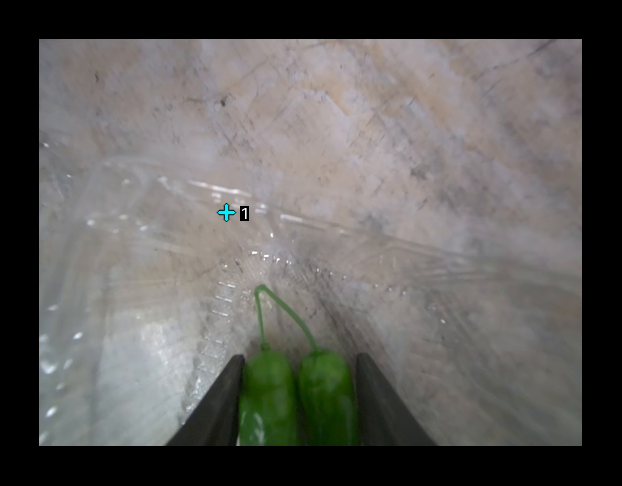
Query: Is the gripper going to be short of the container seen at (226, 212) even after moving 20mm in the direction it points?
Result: yep
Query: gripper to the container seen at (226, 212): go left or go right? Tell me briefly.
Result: Confirmed: left.
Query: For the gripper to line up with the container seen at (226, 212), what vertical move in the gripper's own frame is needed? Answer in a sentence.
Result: Move 50mm up.
